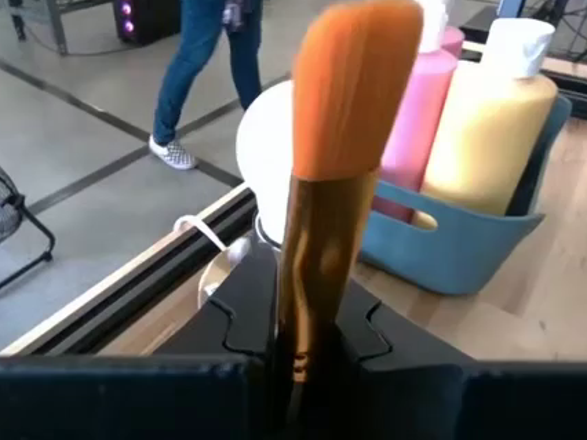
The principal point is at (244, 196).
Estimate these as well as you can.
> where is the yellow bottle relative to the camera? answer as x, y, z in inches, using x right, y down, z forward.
(5.1, -1.9, 8.6)
